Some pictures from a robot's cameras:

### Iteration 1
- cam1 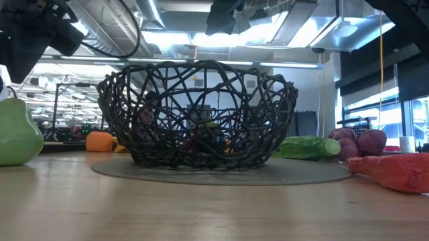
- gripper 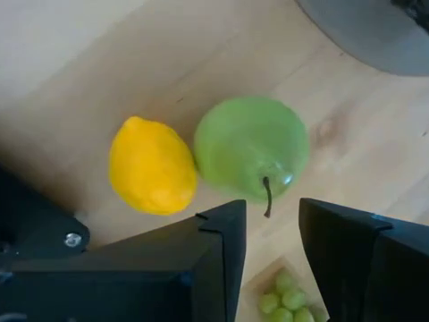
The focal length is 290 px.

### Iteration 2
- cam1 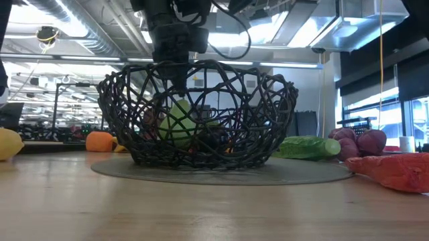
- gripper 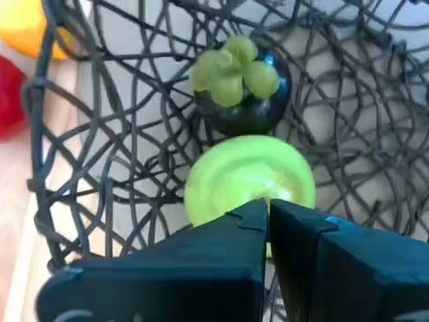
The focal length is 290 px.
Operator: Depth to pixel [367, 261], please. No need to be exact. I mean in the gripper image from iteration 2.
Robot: 4 centimeters, roughly.
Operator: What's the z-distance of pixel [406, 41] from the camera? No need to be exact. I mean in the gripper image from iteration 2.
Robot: Pixel [406, 41] sits about 22 centimeters away.
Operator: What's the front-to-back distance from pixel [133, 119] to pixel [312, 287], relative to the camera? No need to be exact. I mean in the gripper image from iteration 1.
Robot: Depth difference is 15 centimeters.
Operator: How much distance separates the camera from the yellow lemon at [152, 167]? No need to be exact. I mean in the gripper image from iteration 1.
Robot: Depth: 17 centimeters.
